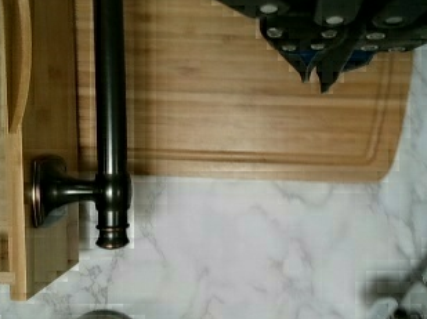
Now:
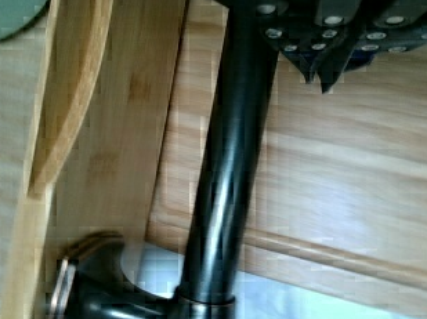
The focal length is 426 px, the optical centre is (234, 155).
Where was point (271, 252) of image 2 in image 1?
hidden
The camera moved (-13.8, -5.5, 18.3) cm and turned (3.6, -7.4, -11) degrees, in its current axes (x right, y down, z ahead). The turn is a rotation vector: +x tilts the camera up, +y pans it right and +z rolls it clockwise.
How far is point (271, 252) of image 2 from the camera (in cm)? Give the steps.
Match in image 1: hidden, so can't triangulate
Depth by eye: about 23.7 cm
